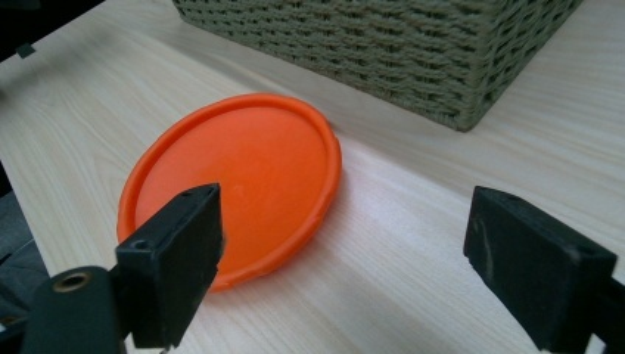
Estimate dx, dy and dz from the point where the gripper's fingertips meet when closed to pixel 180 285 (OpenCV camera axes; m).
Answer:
(-0.038, 0.017, -0.042)

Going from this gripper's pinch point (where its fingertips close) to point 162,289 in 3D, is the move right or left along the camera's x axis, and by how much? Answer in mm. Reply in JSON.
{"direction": "left", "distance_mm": 39}

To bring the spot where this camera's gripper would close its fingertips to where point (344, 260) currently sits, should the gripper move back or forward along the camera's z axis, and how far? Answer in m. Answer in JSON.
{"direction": "forward", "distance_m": 0.064}

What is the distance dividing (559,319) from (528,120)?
0.560 feet

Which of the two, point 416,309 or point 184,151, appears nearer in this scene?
point 416,309

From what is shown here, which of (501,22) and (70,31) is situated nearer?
(501,22)

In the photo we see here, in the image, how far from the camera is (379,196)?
7.63 inches

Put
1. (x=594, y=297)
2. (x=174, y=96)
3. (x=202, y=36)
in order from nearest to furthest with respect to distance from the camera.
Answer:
1. (x=594, y=297)
2. (x=174, y=96)
3. (x=202, y=36)

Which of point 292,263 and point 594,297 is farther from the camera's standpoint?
point 292,263

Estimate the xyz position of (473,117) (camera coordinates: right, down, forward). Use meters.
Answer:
(0.099, -0.036, 0.195)

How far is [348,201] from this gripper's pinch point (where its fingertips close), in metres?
0.087

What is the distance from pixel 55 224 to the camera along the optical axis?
24.9 cm

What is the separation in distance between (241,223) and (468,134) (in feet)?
0.507

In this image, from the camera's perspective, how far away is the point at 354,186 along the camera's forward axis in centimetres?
20.2

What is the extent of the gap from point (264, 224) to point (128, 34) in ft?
1.275

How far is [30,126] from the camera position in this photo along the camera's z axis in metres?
0.351

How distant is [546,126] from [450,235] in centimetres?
9.5

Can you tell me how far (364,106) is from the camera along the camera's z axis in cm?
24.1

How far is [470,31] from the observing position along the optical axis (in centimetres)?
15.7

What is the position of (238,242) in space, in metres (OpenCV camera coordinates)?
(-0.045, 0.040, 0.193)

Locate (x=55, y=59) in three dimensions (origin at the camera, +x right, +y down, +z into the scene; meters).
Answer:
(-0.359, -0.164, 0.444)

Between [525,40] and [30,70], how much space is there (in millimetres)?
582

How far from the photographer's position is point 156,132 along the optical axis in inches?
11.31

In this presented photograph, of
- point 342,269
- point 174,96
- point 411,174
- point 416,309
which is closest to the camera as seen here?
point 416,309

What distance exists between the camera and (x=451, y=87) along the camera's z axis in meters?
0.187

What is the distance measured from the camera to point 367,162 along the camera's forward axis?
21.0cm

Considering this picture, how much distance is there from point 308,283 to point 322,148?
0.087 meters
